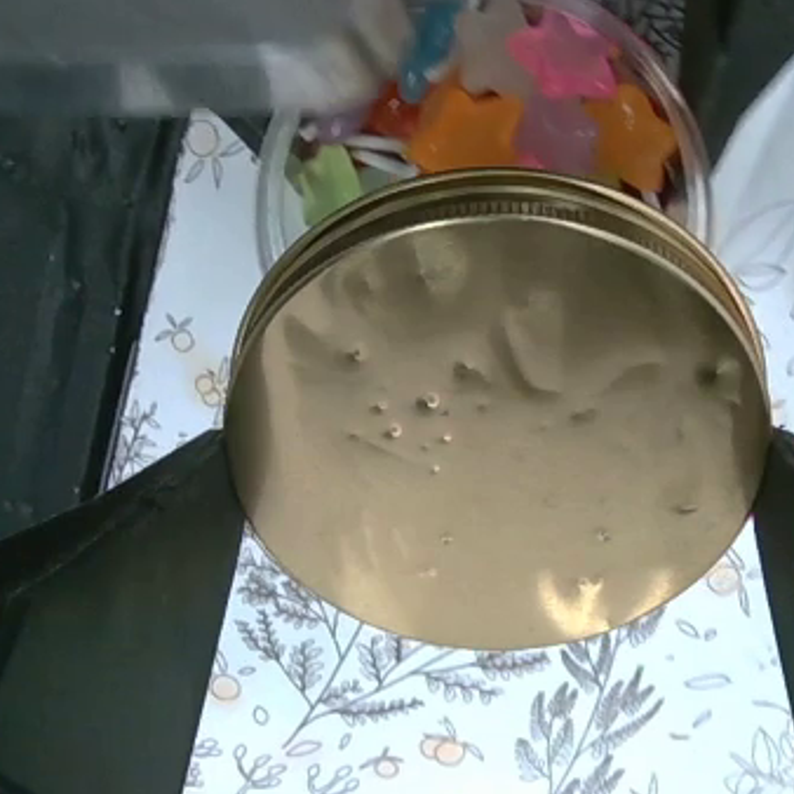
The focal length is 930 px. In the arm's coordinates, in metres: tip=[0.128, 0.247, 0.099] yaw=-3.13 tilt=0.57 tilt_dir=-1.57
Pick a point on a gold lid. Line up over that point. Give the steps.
Gold lid: at (501, 416)
Spot straight below the gripper: (501, 453)
Offset right in the image ≈ 0.000 m
Offset up in the image ≈ 0.011 m
Image right, in the arm's axes = (cos(yaw), sin(yaw)) = (cos(-3.13), sin(-3.13)) = (-1.000, -0.012)
Image up, in the arm's axes = (-sin(yaw), cos(yaw)) = (0.012, -1.000)
Move = offset right * image right + offset up * image up = 0.000 * (-1.000, -0.012) + 0.011 * (0.012, -1.000) = (0.000, -0.011) m
Goal = tip + move = (0.128, 0.247) + (0.000, -0.011) = (0.128, 0.236) m
Distance to move = sqrt(0.000^2 + (-0.011)^2) = 0.011 m
Lined up already (within 0.02 m)? 0.011 < 0.02, so yes
